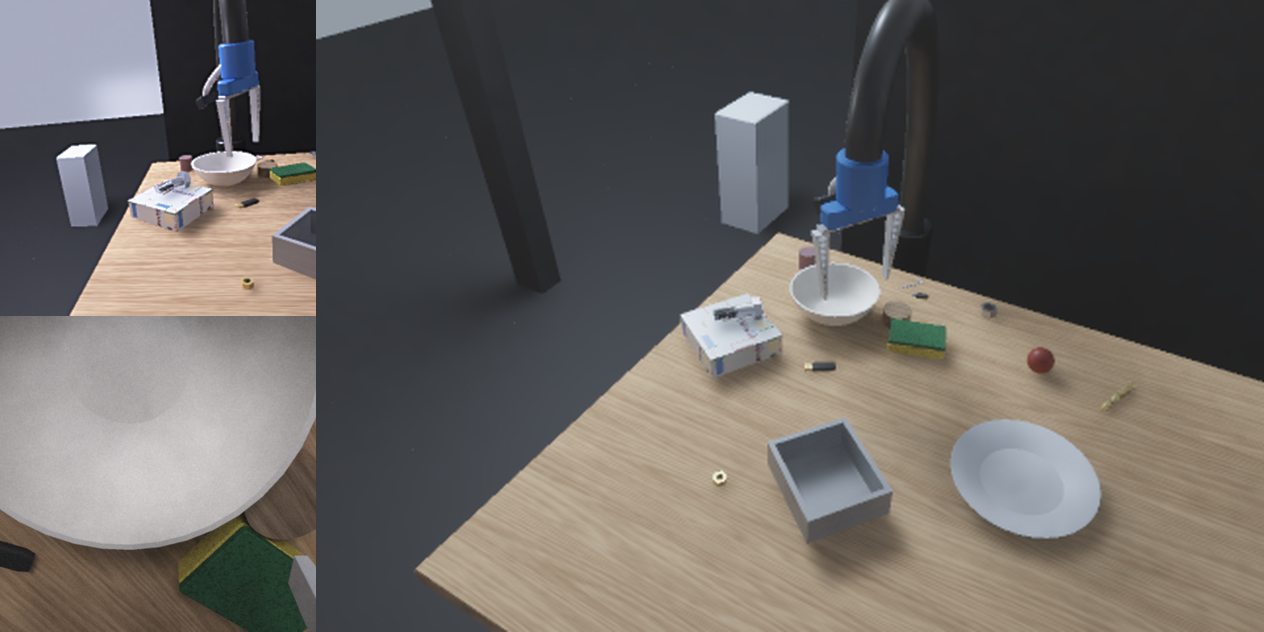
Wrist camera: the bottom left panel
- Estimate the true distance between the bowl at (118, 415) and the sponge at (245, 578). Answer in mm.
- 117 mm.
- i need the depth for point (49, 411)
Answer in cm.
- 17.3 cm.
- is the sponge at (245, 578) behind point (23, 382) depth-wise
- Yep.
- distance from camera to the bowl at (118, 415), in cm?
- 17.9 cm.
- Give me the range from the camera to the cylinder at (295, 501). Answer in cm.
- 18.2 cm.
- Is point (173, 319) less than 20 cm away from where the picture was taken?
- Yep.
